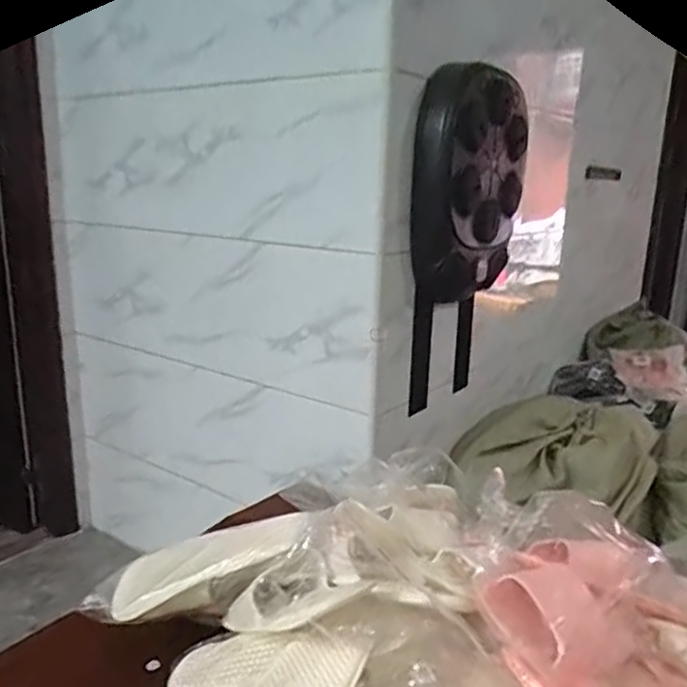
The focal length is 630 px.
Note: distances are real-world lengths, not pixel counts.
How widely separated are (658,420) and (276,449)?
145.3cm

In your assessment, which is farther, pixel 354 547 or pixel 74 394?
pixel 74 394

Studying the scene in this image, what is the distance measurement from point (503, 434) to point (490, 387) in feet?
0.932

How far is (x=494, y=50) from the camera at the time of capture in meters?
1.740

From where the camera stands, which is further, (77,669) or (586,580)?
(77,669)

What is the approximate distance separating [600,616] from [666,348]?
2334 millimetres

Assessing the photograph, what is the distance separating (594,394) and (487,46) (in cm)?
132.6

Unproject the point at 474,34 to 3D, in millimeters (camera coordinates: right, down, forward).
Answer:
(343, -809, 1649)

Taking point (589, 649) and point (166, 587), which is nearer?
point (589, 649)

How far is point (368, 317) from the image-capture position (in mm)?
1518

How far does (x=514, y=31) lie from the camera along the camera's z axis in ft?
5.807

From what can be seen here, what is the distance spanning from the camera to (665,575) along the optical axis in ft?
2.292

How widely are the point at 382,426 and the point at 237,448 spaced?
0.516 m

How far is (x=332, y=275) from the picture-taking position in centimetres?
183.7

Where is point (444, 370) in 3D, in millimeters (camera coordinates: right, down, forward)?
(291, 77, 1814)

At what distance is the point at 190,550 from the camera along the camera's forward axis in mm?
817

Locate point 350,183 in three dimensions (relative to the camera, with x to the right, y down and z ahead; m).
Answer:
(0.021, -0.456, 1.797)

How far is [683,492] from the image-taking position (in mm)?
1763

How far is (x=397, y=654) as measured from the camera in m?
0.613

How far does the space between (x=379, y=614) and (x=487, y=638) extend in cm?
10.7

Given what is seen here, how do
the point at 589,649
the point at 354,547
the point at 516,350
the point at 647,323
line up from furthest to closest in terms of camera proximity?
the point at 647,323 → the point at 516,350 → the point at 354,547 → the point at 589,649

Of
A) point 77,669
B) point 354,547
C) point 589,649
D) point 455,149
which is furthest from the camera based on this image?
point 455,149

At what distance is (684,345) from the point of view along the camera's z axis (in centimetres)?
262.5
